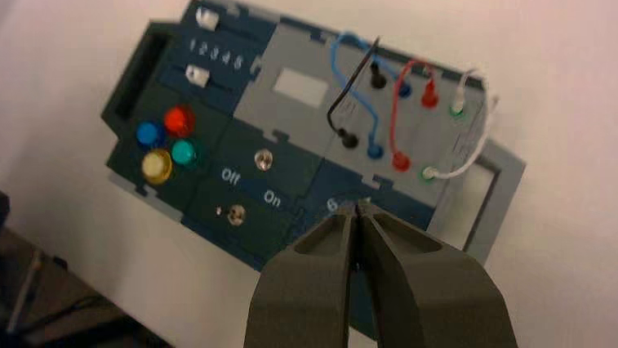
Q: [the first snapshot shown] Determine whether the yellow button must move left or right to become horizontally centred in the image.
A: Right.
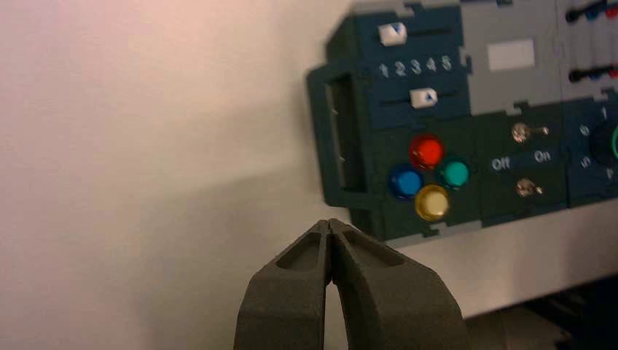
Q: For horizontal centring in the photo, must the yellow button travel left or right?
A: Left.
